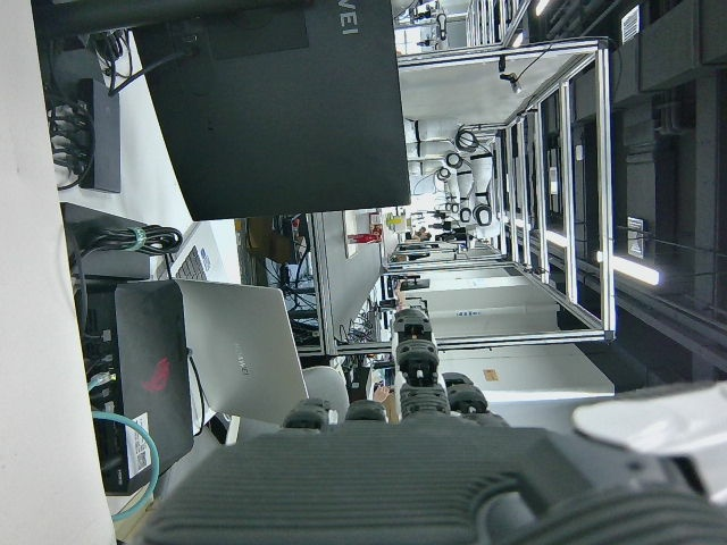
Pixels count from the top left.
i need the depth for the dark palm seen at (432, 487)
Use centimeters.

8.0 centimeters

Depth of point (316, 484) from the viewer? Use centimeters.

8.4 centimeters

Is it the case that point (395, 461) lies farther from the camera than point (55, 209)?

no

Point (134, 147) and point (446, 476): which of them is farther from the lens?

point (134, 147)

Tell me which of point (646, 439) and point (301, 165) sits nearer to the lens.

point (646, 439)

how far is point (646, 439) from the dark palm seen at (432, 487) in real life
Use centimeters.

3.3 centimeters

